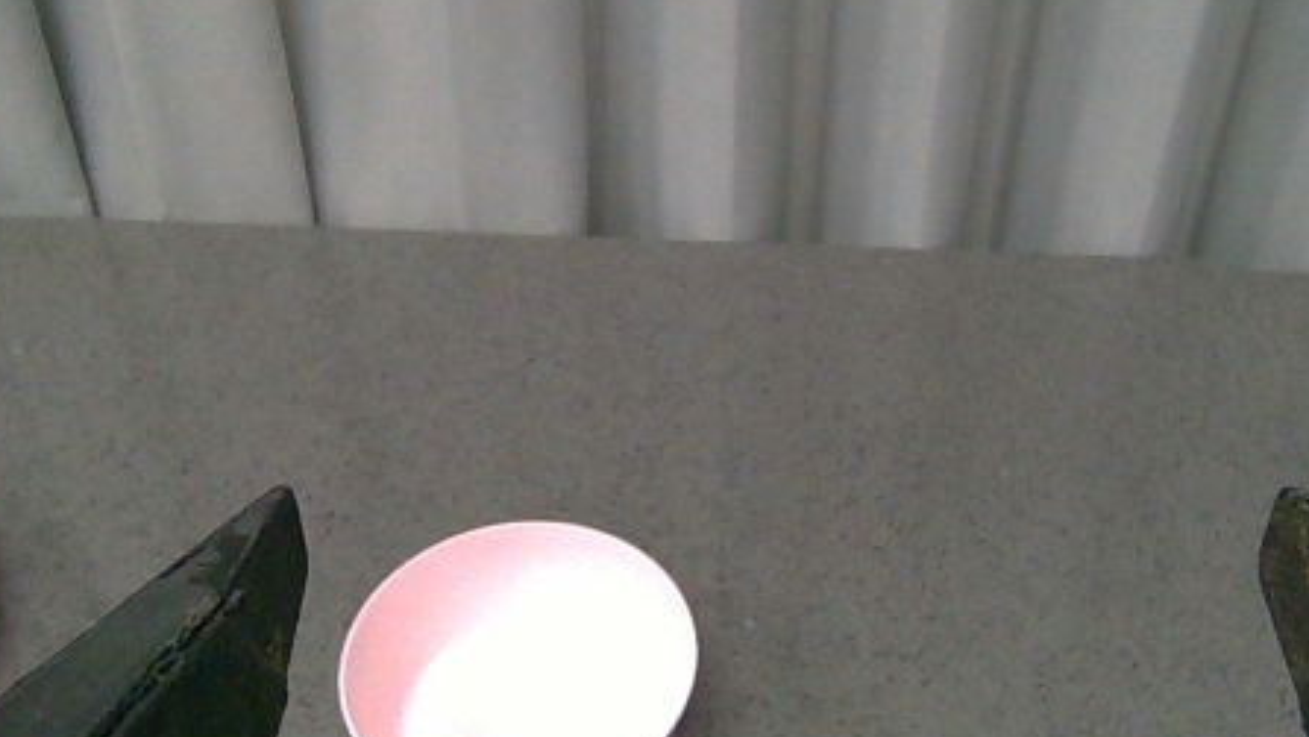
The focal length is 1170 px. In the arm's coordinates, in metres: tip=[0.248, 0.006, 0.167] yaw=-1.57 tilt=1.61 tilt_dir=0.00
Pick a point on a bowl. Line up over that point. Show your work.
Bowl: pixel (518, 673)
Spot straight below the gripper: below the image
Offset right in the image ≈ -0.068 m
Offset up in the image ≈ 0.237 m
Image right, in the arm's axes = (cos(yaw), sin(yaw)) = (cos(-1.57), sin(-1.57)) = (0.001, -1.000)
Image up, in the arm's axes = (-sin(yaw), cos(yaw)) = (1.000, 0.001)
Move = offset right × image right + offset up × image up = -0.068 × (0.001, -1.000) + 0.237 × (1.000, 0.001) = (0.237, 0.068) m
New position = tip + move = (0.248, 0.006) + (0.237, 0.068) = (0.485, 0.074) m
Length of the move = √(0.237² + 0.068²) = 0.247 m
Lined up before the move (within 0.02 m)? 0.247 ≥ 0.02, so no
